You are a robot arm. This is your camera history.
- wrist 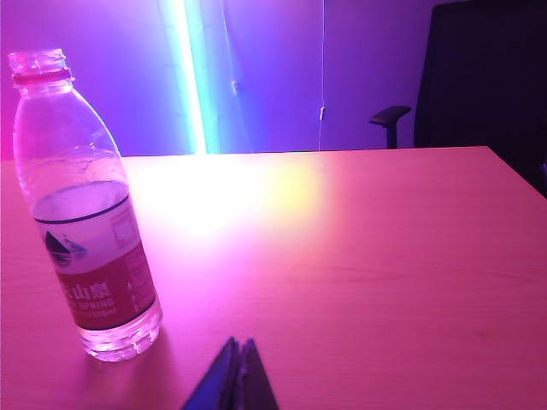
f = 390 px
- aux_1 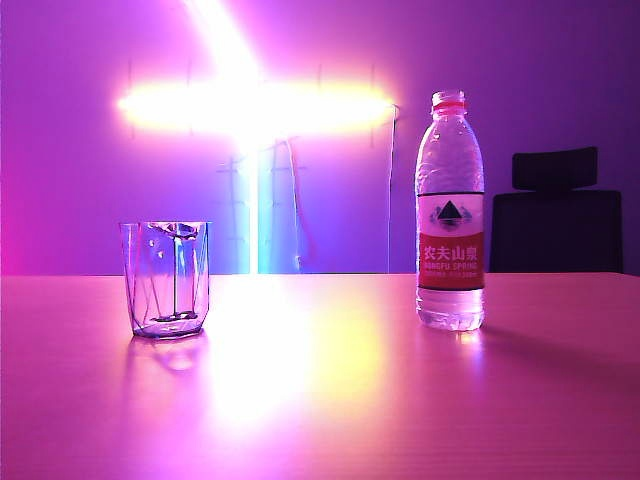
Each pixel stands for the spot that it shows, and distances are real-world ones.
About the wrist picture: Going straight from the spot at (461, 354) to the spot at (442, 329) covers 26 millimeters.
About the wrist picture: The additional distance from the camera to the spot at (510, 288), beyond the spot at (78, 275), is 85 millimeters.
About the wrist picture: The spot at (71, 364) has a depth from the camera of 307 millimeters.
